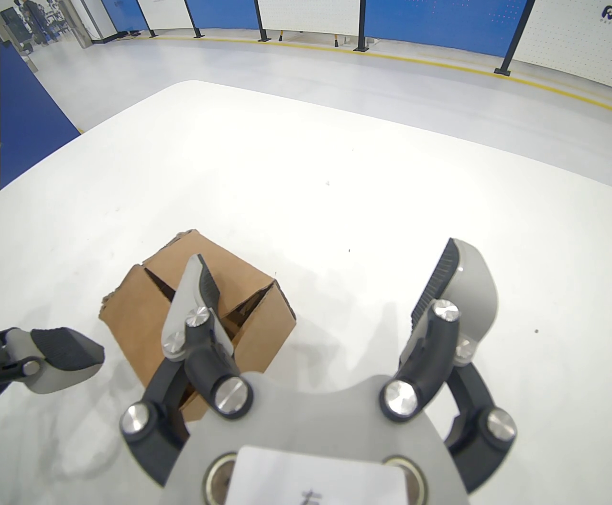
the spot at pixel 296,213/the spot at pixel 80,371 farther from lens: spot at pixel 296,213
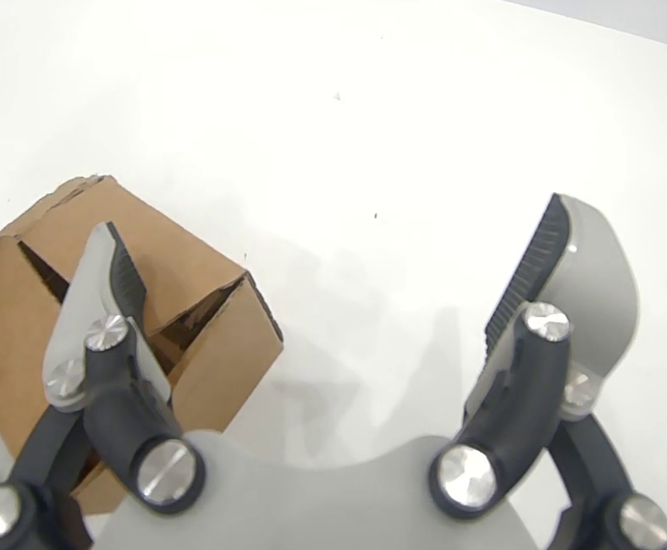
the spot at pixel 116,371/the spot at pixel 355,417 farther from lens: spot at pixel 355,417
